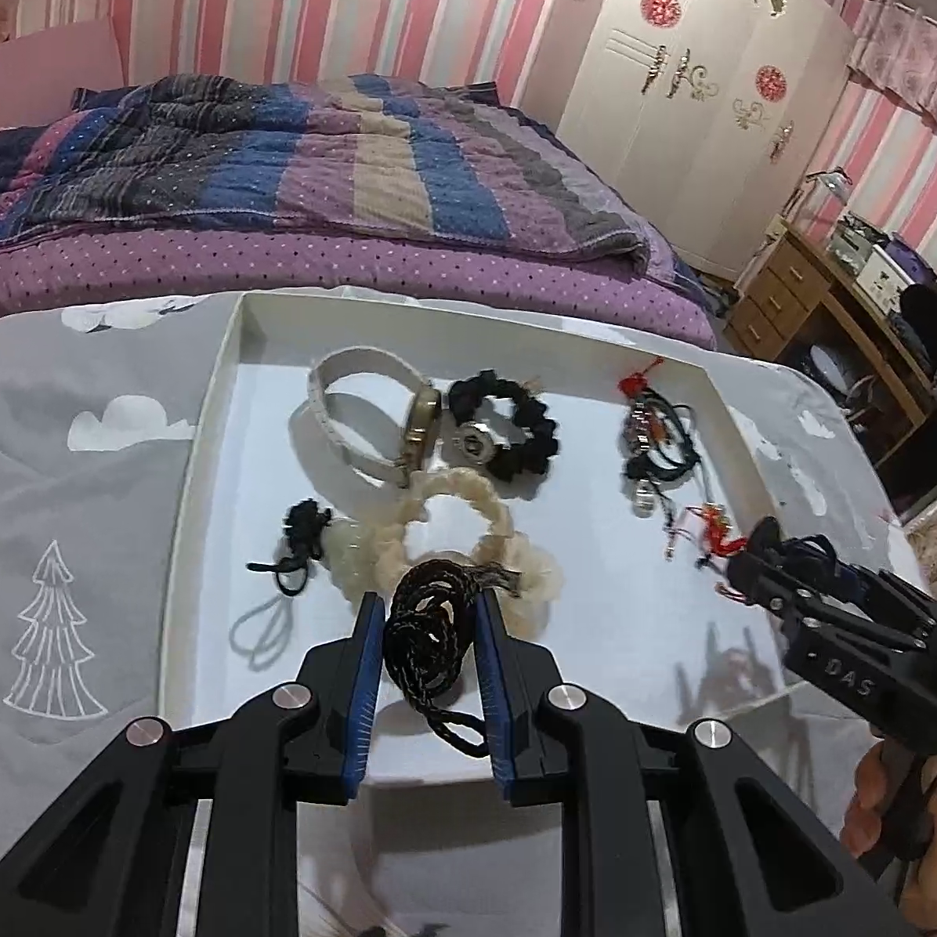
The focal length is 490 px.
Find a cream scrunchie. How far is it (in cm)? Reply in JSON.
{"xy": [368, 555], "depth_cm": 18.9}
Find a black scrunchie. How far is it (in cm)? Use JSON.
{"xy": [529, 457], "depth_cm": 24.8}
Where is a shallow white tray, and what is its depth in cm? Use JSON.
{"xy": [642, 630], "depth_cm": 22.0}
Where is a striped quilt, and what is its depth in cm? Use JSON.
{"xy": [355, 156], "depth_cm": 99.3}
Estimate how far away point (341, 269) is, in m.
0.82
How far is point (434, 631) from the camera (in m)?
0.12
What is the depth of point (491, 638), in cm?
9.7
